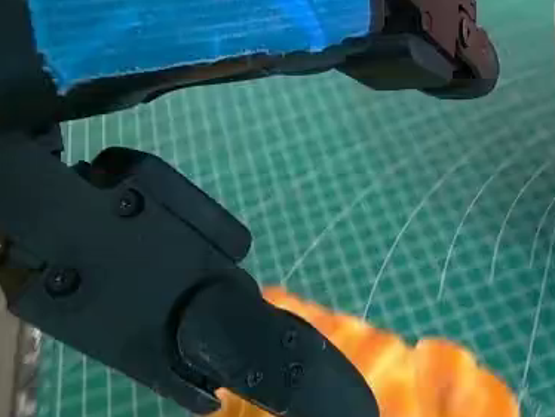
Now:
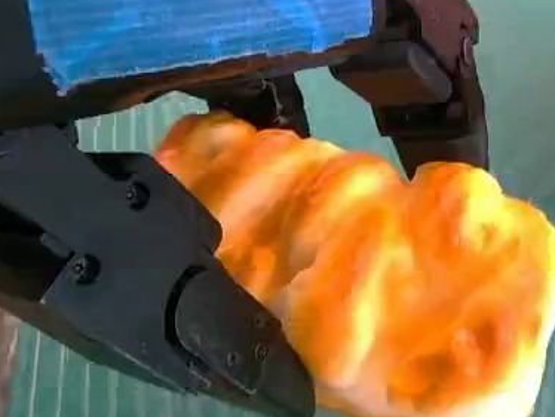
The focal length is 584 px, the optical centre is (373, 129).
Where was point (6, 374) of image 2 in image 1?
[31, 375]
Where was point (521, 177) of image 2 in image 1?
[501, 172]
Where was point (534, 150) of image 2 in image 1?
[512, 147]
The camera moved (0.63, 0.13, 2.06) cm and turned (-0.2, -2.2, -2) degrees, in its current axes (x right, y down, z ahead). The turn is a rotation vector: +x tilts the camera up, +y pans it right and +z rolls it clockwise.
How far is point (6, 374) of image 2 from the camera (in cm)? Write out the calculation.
Same point in image 1: (31, 375)
Lens distortion: small
Without the rotation = (31, 375) rotated by (0.2, 2.2, 2) degrees = (53, 356)
Parallax in x = 53 - 6 = 47 px
Pixels from centre = 53 - 373 = -320 px
Depth = (focal length * move right - pixels from centre * move ahead) / parallax = (584 * 0.63 - (-320) * 2.06) / 47 = (367.92 - (-659.2)) / 47 = 1027.12 / 47 = 21.9 cm
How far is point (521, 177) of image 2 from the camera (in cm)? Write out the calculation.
Same point in image 1: (501, 172)
Lens distortion: small
Without the rotation = (501, 172) rotated by (0.2, 2.2, 2) degrees = (523, 175)
Parallax in x = 523 - 521 = 2 px, too small to triangulate
Estimated depth ≈ 26.8 cm
